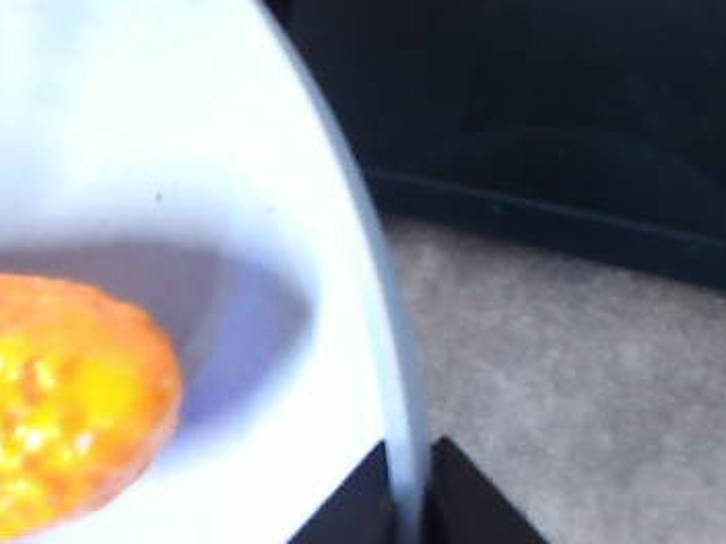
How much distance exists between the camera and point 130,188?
159 mm

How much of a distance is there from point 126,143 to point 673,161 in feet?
0.38

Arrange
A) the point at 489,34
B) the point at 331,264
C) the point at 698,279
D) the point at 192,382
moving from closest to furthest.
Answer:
the point at 331,264, the point at 192,382, the point at 698,279, the point at 489,34

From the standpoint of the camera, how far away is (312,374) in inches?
5.49

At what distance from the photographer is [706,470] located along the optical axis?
0.20 metres

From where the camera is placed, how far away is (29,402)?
0.14 meters

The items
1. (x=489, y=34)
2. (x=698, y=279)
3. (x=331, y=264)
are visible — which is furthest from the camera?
(x=489, y=34)

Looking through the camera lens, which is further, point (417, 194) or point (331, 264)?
point (417, 194)

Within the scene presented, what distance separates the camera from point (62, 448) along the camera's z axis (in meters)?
0.14

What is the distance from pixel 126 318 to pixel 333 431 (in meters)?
0.04

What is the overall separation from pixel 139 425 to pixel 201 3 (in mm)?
64

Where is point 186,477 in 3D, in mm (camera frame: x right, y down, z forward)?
(-29, 34, 158)

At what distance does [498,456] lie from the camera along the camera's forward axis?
225 millimetres

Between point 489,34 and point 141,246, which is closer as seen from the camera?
point 141,246

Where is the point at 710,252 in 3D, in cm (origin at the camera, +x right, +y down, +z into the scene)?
(7.3, -0.4, 19.3)

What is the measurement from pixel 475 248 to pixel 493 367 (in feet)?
0.10

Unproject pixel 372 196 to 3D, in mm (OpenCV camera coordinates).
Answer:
(2, -20, 244)

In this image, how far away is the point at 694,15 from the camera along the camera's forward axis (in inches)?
7.85

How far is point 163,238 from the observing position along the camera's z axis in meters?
0.16

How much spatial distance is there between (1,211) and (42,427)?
0.05 meters

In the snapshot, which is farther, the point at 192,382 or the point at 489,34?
the point at 489,34

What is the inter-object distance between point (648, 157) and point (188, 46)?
10.9cm

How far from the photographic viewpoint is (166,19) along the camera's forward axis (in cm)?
14.3
